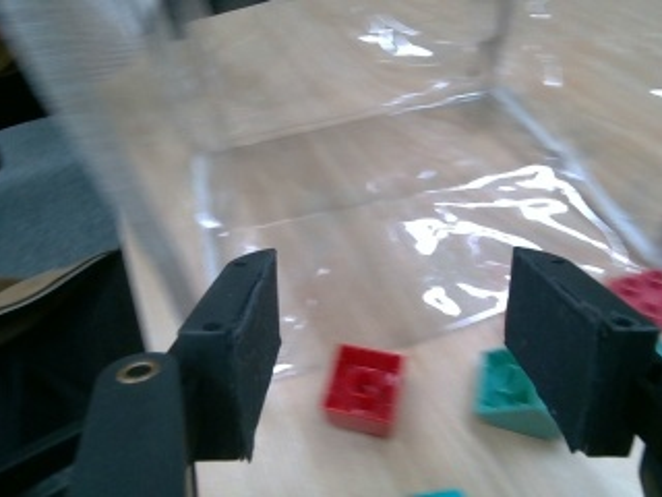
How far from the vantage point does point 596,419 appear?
0.233 feet

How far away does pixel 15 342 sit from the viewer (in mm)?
316

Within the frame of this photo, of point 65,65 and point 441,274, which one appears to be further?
point 441,274

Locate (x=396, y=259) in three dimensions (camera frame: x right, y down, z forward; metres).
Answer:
(0.039, 0.007, 0.262)

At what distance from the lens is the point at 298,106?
376mm

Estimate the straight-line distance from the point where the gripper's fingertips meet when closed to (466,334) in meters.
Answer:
0.13

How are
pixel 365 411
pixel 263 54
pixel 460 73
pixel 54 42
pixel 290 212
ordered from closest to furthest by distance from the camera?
1. pixel 54 42
2. pixel 365 411
3. pixel 290 212
4. pixel 460 73
5. pixel 263 54

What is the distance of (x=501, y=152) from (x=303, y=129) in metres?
0.15

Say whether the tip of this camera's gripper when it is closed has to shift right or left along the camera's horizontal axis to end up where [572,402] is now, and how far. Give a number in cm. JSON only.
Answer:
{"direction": "right", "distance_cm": 2.7}

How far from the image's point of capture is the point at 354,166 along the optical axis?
1.046ft

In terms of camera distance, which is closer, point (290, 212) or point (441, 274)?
point (441, 274)

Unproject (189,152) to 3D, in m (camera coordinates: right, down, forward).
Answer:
(-0.108, -0.074, 0.352)

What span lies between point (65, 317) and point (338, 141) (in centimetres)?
23.5

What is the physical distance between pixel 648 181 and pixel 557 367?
269mm

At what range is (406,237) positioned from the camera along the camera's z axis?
0.27 meters

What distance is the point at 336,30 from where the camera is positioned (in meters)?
0.46

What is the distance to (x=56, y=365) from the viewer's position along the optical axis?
1.004 feet

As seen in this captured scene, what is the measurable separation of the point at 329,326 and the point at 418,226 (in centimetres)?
8.6

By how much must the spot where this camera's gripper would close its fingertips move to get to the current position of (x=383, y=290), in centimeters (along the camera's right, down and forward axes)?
(1.5, 1.7, 13.9)

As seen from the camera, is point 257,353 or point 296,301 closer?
point 257,353

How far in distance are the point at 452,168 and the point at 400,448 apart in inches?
7.40

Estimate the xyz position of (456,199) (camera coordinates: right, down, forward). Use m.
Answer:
(0.081, -0.032, 0.287)

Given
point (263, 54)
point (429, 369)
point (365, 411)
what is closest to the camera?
point (365, 411)

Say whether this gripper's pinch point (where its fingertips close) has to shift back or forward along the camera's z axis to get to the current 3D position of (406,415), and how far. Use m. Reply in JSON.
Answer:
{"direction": "forward", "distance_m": 0.094}

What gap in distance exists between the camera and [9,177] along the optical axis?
1423 mm

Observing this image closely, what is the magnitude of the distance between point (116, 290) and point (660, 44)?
0.50 meters

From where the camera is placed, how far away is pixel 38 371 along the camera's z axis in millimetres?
302
